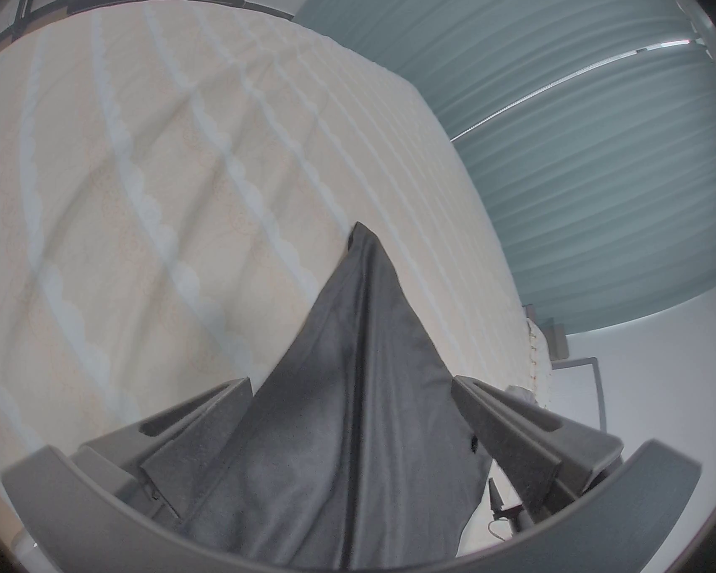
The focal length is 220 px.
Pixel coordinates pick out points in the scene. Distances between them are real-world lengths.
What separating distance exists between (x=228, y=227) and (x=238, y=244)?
14mm

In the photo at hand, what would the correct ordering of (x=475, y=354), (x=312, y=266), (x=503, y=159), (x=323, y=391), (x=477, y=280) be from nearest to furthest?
(x=323, y=391) < (x=312, y=266) < (x=475, y=354) < (x=477, y=280) < (x=503, y=159)

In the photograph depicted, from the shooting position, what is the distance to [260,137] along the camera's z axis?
0.543 feet

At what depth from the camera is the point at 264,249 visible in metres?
0.15

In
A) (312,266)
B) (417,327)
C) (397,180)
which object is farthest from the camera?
(397,180)

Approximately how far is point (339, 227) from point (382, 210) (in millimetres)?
91

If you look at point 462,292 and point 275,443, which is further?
point 462,292

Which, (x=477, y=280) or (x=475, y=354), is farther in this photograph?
(x=477, y=280)

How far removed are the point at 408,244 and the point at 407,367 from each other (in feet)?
0.54

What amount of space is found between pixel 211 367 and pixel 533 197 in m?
1.59

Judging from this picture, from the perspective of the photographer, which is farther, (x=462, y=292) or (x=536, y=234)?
(x=536, y=234)

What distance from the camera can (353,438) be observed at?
0.17m

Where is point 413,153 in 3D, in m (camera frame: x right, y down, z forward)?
(0.125, -0.292, 0.425)

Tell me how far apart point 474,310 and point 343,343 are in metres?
0.37

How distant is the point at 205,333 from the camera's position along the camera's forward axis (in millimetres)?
114

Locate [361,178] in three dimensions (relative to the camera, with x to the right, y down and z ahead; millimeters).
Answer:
(5, -138, 260)

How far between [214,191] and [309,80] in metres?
0.27

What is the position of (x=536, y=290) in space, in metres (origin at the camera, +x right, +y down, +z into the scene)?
(1.299, 0.042, 1.329)

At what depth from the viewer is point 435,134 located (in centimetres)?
68.7

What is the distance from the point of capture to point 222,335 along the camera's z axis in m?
0.12

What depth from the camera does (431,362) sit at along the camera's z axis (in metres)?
0.27

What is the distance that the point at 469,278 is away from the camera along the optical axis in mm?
466

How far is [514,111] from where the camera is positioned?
2.723ft
